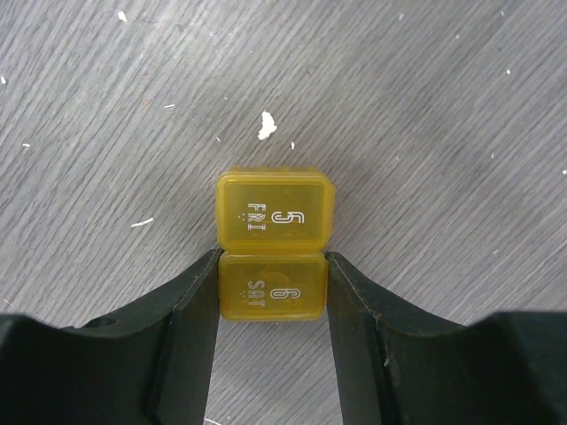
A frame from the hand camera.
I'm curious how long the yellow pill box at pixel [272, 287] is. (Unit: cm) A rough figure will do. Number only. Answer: 4
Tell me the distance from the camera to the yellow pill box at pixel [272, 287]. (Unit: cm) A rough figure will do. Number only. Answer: 13
